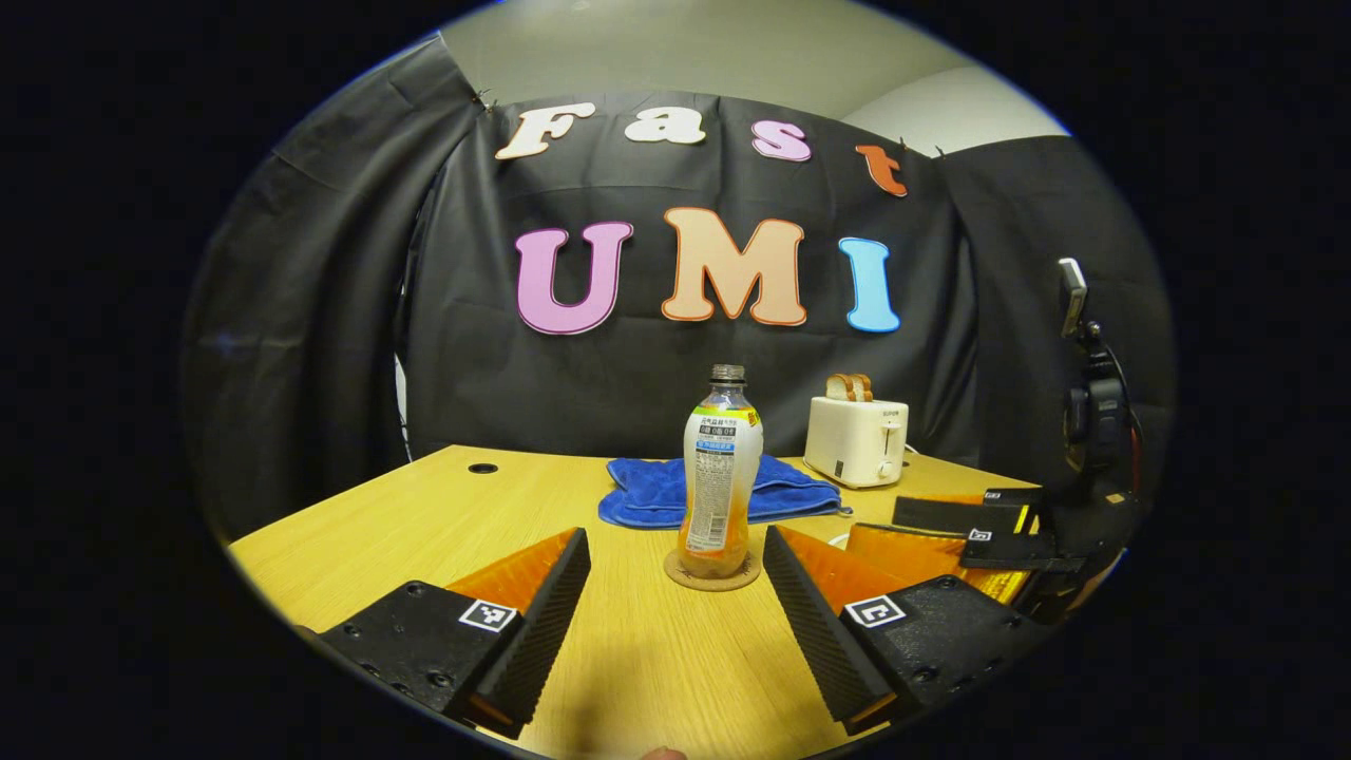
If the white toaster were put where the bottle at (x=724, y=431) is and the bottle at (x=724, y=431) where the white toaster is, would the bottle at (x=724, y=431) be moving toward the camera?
no
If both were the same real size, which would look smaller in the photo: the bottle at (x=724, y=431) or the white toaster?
the white toaster
